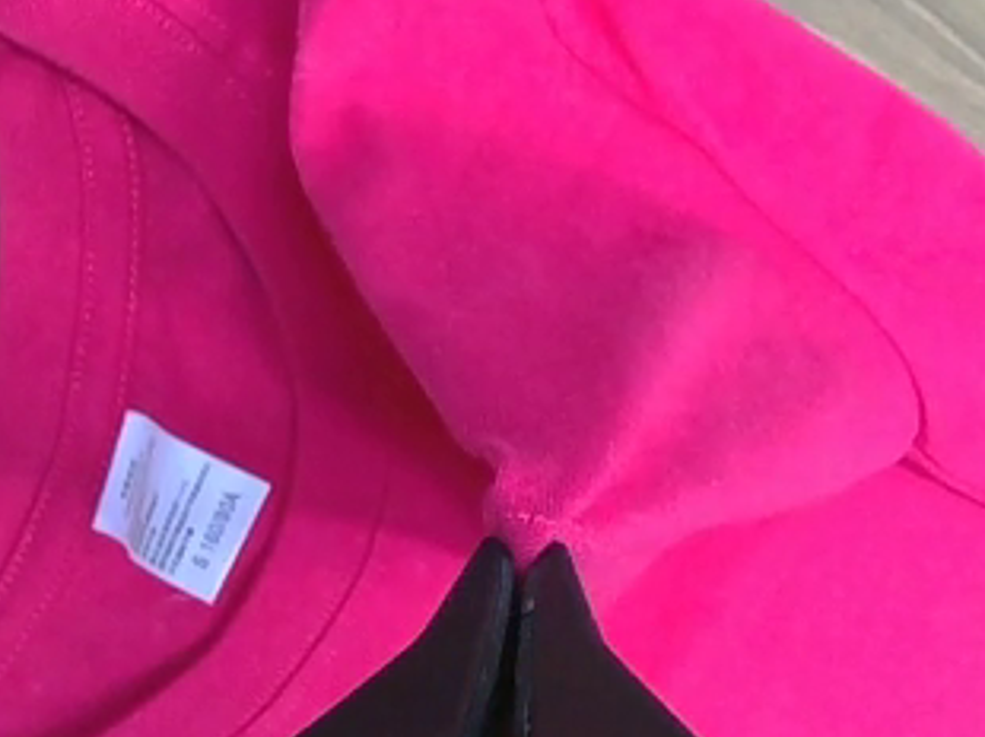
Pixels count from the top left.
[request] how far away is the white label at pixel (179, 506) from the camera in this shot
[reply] about 233 millimetres
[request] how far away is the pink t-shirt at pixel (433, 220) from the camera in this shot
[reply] about 250 millimetres
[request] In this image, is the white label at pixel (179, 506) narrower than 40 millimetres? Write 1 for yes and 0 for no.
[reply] 1
